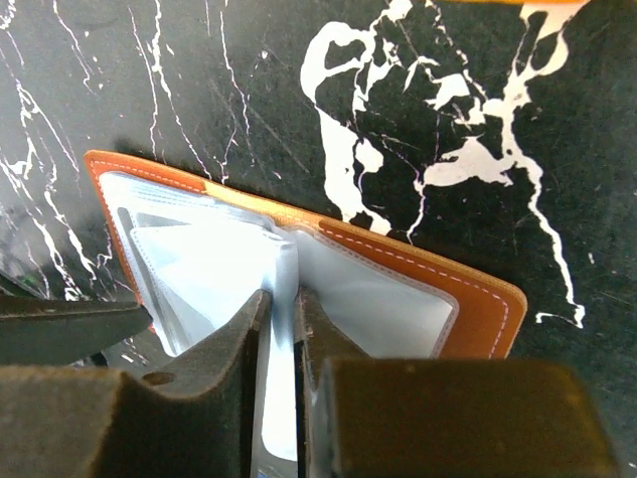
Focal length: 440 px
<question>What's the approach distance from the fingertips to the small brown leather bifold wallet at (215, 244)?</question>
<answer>17 millimetres</answer>
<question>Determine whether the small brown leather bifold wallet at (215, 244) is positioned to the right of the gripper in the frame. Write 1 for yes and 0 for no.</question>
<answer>0</answer>
